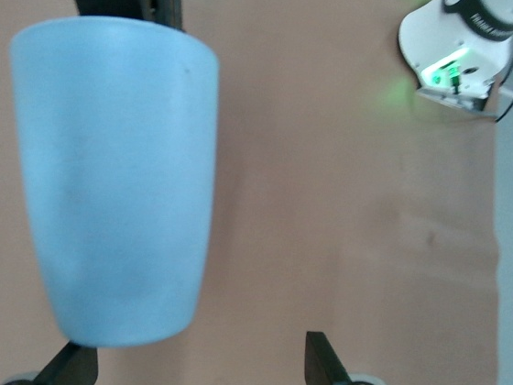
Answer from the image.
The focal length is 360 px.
Input: How wide is the cup at column 116, row 93 from the gripper's point of view?
Output: Looks like 6.7 centimeters.
Input: I'd like the real length of the cup at column 116, row 93, please.
Output: Roughly 10.8 centimeters at its longest.
Input: I'd like the distance from the camera to the cup at column 116, row 93.
Output: Somewhere near 11.0 centimeters.
